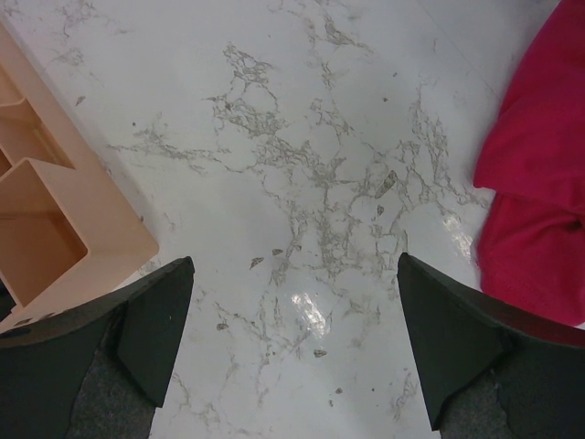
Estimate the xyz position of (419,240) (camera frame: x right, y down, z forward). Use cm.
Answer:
(9.7, 1.6, 28.7)

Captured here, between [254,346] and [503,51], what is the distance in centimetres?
31.6

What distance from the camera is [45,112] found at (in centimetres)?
30.2

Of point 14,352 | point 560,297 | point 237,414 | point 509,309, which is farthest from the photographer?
point 237,414

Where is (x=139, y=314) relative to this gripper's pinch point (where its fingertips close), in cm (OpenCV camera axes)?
(-4.2, 0.7, -5.0)

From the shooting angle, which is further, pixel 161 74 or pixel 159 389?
pixel 161 74

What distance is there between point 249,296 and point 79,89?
0.25 metres

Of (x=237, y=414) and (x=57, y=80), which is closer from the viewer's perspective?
(x=237, y=414)

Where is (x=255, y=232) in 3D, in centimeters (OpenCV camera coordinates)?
(-3.6, 1.0, 30.6)

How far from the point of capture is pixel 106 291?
0.32 metres

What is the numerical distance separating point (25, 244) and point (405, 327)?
301mm

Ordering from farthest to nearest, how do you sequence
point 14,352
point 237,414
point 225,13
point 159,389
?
1. point 225,13
2. point 237,414
3. point 159,389
4. point 14,352

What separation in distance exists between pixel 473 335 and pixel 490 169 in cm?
21.6

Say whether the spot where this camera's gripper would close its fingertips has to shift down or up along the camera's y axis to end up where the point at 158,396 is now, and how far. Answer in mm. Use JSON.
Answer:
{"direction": "down", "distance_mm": 37}

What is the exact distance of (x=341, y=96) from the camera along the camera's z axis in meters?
0.30

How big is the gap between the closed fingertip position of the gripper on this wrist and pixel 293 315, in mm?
160

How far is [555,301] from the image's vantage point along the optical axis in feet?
0.82

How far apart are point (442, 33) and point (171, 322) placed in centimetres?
30.4

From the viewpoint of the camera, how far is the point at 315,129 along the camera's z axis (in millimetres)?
304

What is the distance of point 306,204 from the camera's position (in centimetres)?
30.1

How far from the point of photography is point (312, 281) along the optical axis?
11.69 inches

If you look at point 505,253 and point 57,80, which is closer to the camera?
point 505,253

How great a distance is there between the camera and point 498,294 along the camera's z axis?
0.27 m

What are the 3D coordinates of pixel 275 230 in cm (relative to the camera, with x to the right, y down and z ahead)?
(-1.9, 0.8, 30.3)

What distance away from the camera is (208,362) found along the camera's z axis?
0.30 m

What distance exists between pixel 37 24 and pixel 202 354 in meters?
0.35

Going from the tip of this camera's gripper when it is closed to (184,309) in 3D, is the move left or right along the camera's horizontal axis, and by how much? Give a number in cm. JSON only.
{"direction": "left", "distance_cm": 4.2}
